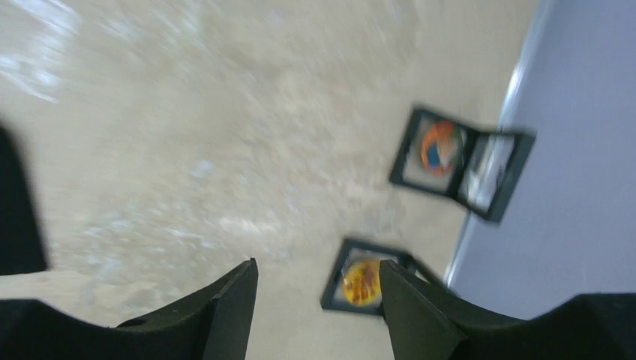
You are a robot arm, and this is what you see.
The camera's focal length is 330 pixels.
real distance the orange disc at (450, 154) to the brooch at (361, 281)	138 mm
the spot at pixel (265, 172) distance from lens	254 mm
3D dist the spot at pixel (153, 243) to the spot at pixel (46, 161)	86 mm
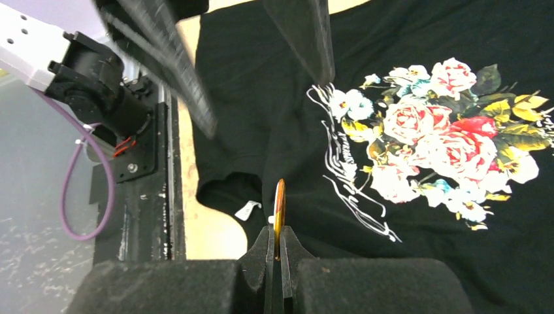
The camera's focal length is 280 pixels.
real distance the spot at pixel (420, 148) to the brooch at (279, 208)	244 mm
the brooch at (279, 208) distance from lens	143 mm
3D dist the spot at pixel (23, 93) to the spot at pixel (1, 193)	243 mm
